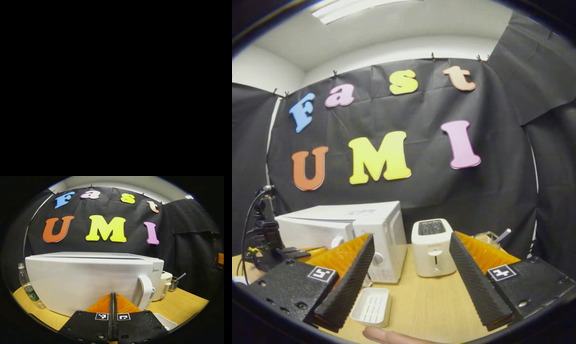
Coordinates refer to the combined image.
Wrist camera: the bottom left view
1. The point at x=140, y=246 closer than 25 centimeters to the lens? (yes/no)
No
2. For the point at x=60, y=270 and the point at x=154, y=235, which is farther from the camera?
The point at x=154, y=235
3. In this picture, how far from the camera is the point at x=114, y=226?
58.1 centimeters
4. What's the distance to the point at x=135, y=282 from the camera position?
13.8 centimeters
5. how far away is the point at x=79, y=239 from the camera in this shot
52.2 centimeters
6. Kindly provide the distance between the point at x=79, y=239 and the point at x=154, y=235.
70.4 centimeters
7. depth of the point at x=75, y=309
13.3 centimeters
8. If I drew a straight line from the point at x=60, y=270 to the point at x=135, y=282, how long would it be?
14.8 centimeters
